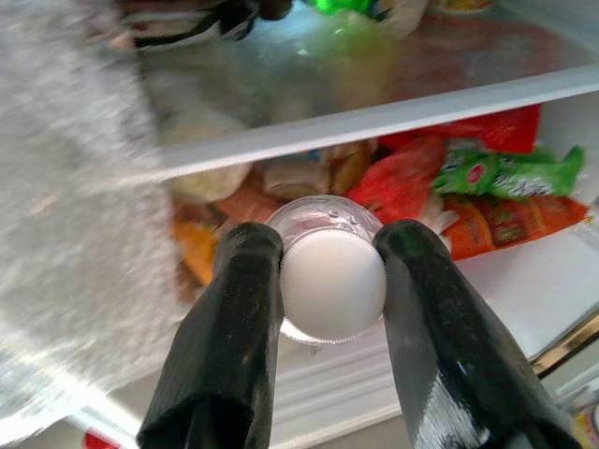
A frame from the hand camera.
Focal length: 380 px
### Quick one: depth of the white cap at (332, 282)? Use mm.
89 millimetres

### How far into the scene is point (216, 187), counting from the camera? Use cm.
42.1 centimetres

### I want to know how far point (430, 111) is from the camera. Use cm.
35.1 centimetres

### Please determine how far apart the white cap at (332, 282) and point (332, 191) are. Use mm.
388 millimetres

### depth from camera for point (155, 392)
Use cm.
6.1 centimetres

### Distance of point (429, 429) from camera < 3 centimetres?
nope

